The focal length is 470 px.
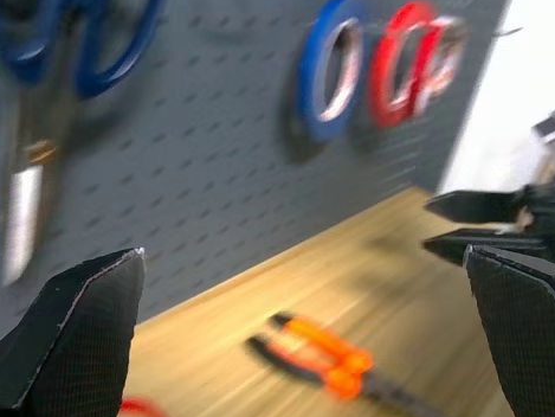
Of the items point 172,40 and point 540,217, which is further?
point 540,217

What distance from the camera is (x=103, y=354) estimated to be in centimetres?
7.7

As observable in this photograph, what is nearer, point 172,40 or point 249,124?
point 172,40

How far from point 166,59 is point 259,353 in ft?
0.752

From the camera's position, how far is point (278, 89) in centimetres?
37.0

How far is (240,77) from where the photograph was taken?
333 millimetres

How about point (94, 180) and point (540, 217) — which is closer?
point (94, 180)

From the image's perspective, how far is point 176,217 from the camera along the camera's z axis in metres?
0.350

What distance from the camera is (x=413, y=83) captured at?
0.476 meters

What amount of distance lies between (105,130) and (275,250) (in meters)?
0.252

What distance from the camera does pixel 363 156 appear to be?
0.541 metres

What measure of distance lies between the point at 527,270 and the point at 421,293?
1.341 feet

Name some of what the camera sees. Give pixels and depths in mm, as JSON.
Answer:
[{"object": "pliers", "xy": [330, 366], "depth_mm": 367}]

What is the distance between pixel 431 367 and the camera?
389mm

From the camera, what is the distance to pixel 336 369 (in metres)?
0.361

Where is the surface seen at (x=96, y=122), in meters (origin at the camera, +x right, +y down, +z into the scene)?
(-0.102, -0.048, 0.260)

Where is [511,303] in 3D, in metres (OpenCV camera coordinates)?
(0.044, 0.018, 0.087)

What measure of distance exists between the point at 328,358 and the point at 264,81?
0.737 feet
